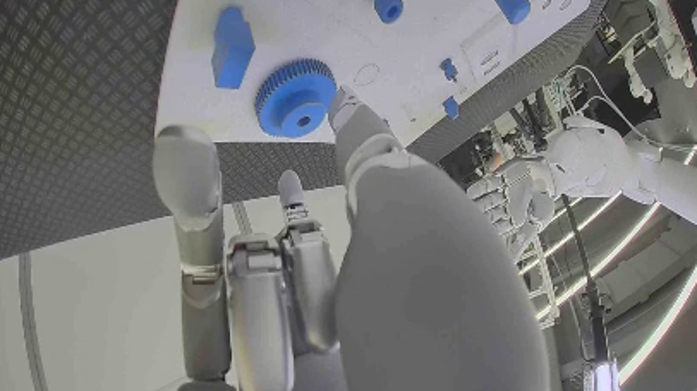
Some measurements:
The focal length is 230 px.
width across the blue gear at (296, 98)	6 centimeters.
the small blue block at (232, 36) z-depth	8 centimeters.
